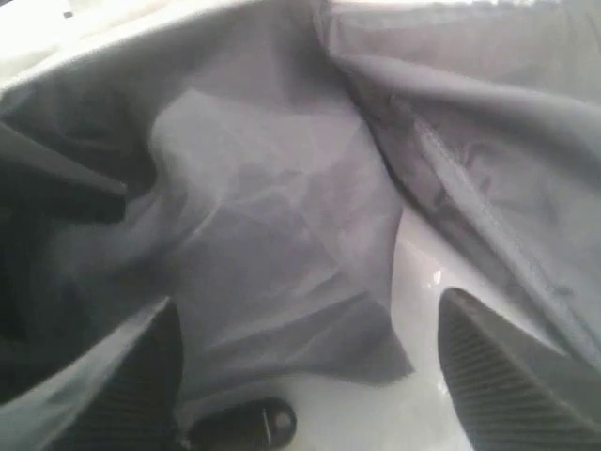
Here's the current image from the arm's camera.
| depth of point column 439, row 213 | 9 in |
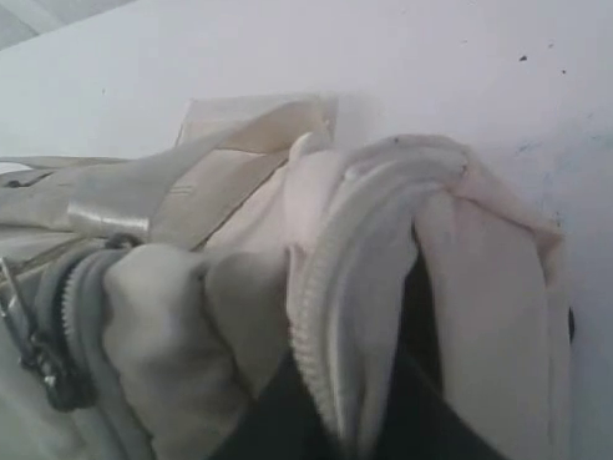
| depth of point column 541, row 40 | 15 in |
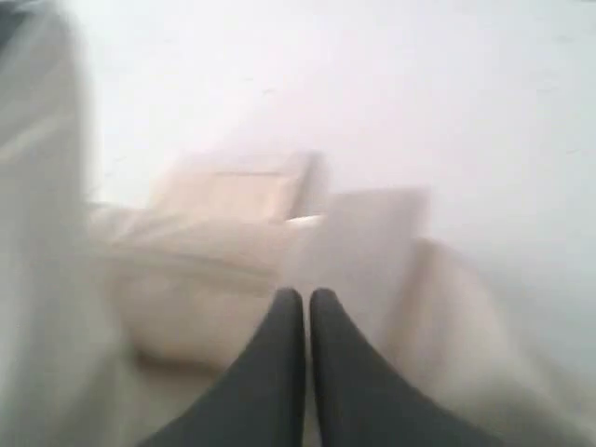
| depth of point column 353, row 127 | 13 in |
